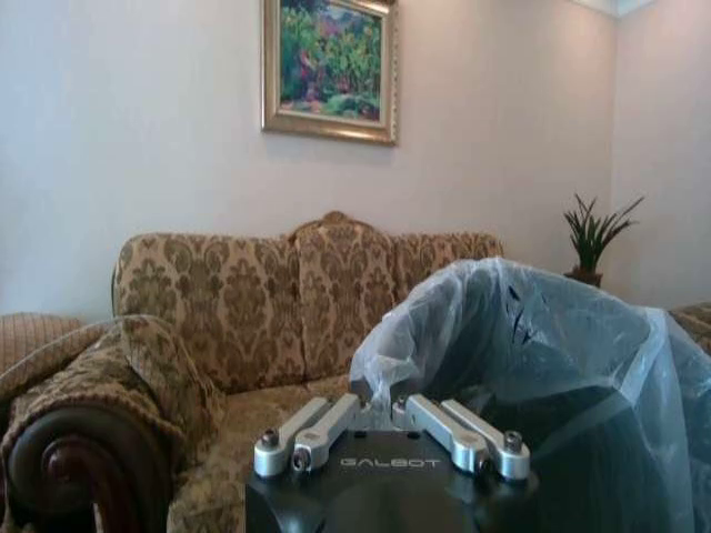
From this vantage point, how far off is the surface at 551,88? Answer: The surface at 551,88 sits about 2.84 m away.
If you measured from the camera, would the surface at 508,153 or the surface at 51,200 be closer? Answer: The surface at 51,200 is nearer.
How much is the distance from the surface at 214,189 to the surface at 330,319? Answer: 0.79 m
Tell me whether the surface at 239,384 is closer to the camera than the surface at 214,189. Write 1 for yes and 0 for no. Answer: 1
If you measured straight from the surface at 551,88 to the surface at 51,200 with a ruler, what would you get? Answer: Best guess: 3.26 m.
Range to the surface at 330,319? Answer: The camera is 1.78 m from the surface at 330,319.
